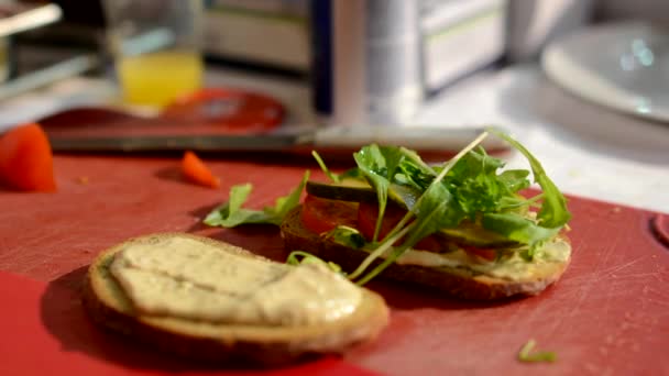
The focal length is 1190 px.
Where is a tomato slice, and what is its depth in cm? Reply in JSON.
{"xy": [327, 213], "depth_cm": 53.1}
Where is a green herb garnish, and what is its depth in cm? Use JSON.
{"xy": [252, 216], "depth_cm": 56.3}
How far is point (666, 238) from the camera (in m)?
0.55
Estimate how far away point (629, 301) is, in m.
0.50
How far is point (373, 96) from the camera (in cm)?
69.9
